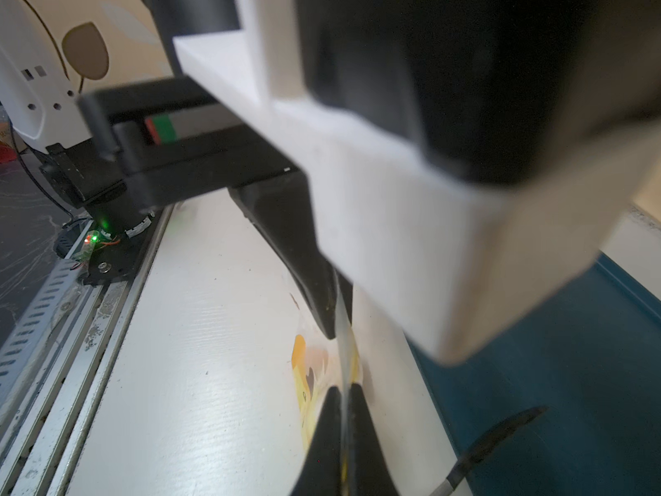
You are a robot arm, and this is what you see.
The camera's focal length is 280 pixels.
Question: Which is further off, the spot at pixel [362, 415] or the spot at pixel [93, 354]?
Answer: the spot at pixel [93, 354]

Question: I want to know how far the spot at pixel [617, 375] is from the spot at pixel [93, 354]. [cm] Round it.
Answer: 53 cm

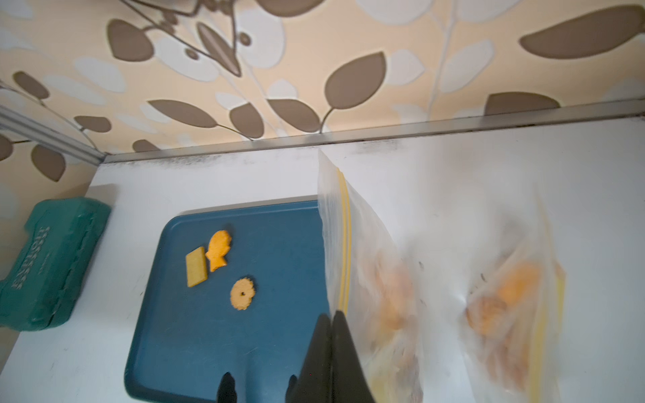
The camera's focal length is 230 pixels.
Question: Which is further off, the spot at pixel [541, 60] or the spot at pixel [59, 169]?
Answer: the spot at pixel [59, 169]

Question: I want to know how far the spot at pixel [436, 215] is from the spot at pixel [92, 308]. [cm] Round it.
Answer: 65 cm

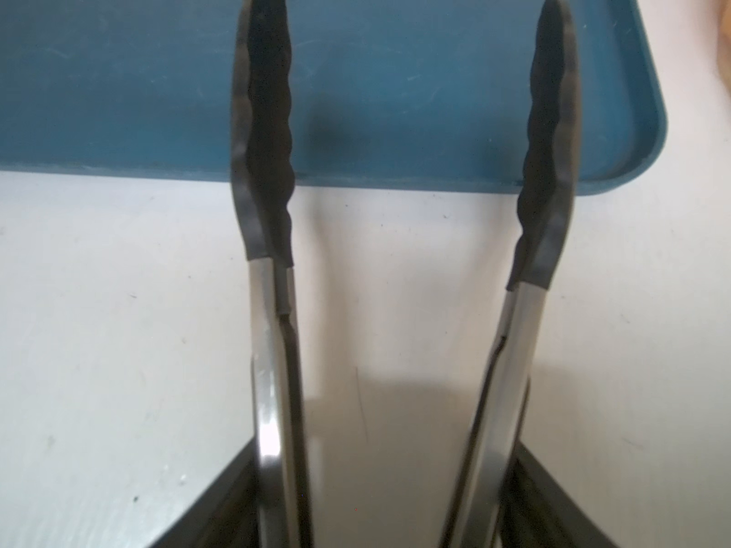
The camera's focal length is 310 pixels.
Question: Which is further off, the spot at pixel [286, 493] or the spot at pixel [140, 441]?
Answer: the spot at pixel [140, 441]

Question: I want to know how far the spot at pixel [140, 441] is from the spot at pixel [286, 493]. [cm] Round it.
Answer: 7 cm

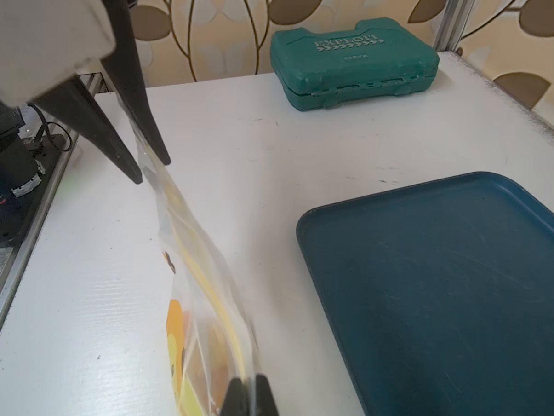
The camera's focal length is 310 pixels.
Question: Which is further off, the spot at pixel [513, 215] or the spot at pixel [374, 102]?
Answer: the spot at pixel [374, 102]

Question: I want to know how far the spot at pixel [294, 34] is from the spot at pixel [513, 215]. [cm] Round it.
Answer: 44 cm

